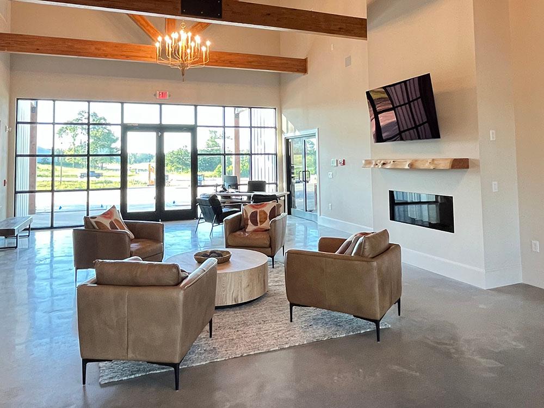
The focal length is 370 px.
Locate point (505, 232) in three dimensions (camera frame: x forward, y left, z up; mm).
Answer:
(4211, -2694, -323)

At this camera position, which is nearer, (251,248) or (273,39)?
(251,248)

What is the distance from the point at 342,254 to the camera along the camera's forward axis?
2998mm

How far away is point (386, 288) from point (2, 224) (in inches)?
260

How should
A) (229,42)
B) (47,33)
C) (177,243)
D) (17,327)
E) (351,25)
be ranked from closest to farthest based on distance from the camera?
(17,327) < (351,25) < (177,243) < (47,33) < (229,42)

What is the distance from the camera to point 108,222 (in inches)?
179

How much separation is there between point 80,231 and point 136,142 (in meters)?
5.64

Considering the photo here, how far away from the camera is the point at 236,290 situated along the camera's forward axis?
3525 millimetres

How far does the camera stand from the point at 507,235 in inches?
166

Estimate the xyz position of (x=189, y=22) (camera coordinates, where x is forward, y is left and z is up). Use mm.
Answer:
(9141, 2063, 4555)

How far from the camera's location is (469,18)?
4070 mm

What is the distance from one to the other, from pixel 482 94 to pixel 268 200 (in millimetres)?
5085

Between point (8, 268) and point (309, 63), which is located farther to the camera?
point (309, 63)

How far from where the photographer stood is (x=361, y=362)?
2590mm

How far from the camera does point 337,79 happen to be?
311 inches

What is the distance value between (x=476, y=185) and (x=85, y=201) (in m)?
8.69

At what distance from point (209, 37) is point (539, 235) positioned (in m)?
8.85

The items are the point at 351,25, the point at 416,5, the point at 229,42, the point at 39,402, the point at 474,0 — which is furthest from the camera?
the point at 229,42

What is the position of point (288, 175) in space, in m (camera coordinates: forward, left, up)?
(10.73, -0.47, 0.84)

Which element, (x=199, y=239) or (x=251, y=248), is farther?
(x=199, y=239)

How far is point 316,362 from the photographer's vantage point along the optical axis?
2.60m

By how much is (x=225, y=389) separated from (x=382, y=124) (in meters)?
4.13

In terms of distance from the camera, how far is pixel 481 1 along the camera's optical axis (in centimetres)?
407
